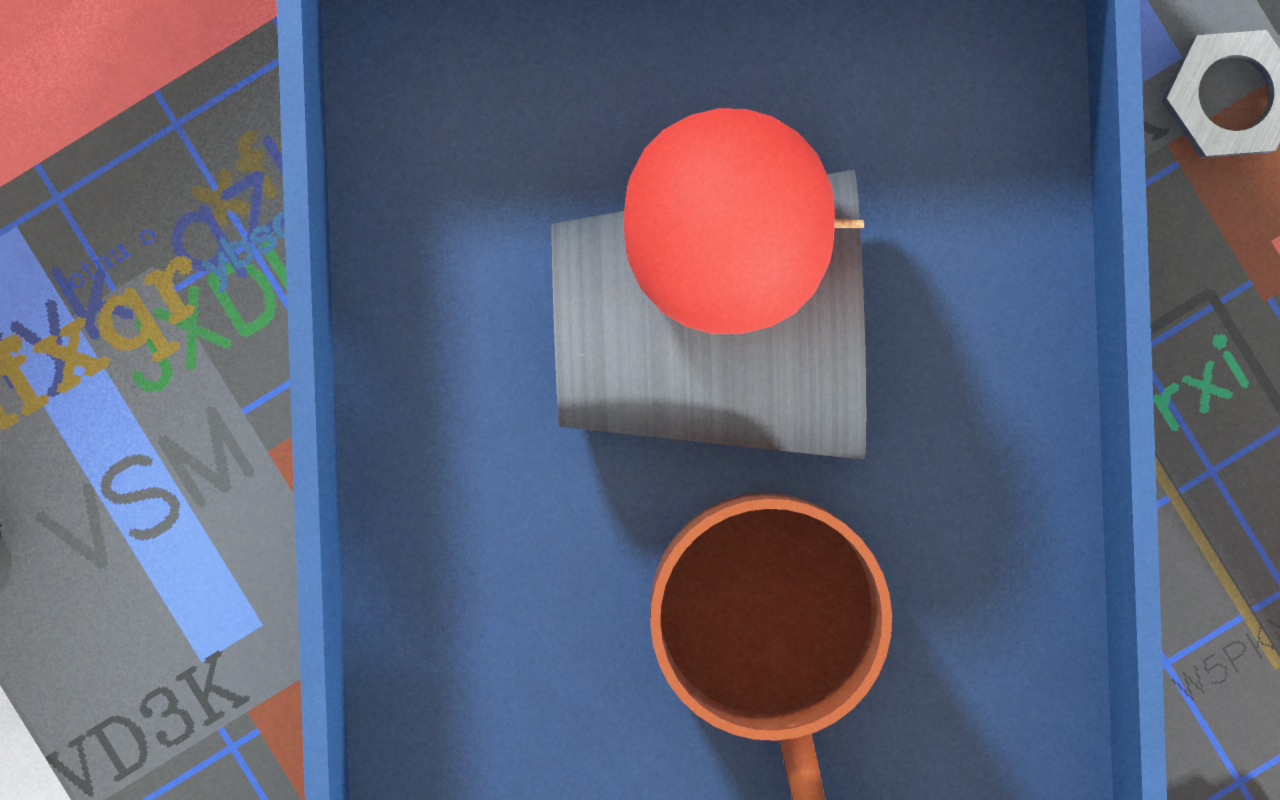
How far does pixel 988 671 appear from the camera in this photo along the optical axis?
6.288 ft

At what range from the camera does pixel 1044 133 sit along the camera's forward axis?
1915 millimetres

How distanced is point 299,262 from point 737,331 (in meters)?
0.134

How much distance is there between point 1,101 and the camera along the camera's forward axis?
1.919 m

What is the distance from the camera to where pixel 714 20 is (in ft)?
6.284

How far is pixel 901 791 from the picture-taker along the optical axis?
1917 millimetres

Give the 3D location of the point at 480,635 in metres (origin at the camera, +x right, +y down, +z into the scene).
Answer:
(-0.051, 0.076, 1.917)

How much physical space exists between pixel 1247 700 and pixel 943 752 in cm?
9.9

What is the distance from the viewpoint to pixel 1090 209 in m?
1.916

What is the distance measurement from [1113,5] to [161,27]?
0.318 meters

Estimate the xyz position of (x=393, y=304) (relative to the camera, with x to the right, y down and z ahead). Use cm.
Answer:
(-7.9, -3.1, 191.6)

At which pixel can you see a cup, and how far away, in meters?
(702, 372), 1.836 meters

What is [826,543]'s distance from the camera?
1.912 meters

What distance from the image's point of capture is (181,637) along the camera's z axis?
192.0 cm

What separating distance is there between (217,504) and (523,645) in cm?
10.8
